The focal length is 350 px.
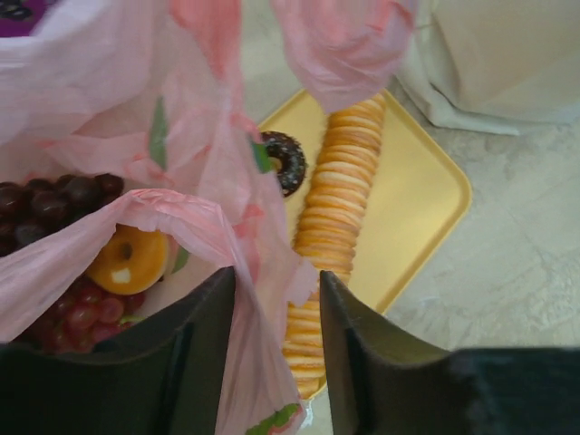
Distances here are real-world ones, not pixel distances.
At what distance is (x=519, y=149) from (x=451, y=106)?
0.397 ft

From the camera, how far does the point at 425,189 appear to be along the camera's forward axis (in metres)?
0.395

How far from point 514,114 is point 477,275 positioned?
0.575ft

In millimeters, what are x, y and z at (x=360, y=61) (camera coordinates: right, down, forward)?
(18, -43, 96)

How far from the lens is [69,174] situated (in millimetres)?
239

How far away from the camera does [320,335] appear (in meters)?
0.308

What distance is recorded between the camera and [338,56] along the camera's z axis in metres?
0.097

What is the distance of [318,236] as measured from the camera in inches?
12.96

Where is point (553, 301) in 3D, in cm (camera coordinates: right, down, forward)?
(30.7, 9.6, 41.6)

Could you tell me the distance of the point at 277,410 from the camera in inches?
6.20

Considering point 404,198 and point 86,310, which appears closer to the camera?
point 86,310

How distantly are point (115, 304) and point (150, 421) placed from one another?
0.782 ft

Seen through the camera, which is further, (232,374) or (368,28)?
(232,374)

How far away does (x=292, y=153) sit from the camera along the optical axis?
33.5 cm

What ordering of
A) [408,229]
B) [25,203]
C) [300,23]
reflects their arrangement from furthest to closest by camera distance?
[408,229], [25,203], [300,23]

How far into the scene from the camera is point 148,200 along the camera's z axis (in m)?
0.138

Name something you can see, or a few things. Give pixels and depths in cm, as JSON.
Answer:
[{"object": "yellow rectangular tray", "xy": [426, 200], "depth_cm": 39.3}, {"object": "round orange fruit", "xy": [130, 258], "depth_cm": 27.5}]

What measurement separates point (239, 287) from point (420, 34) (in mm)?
362
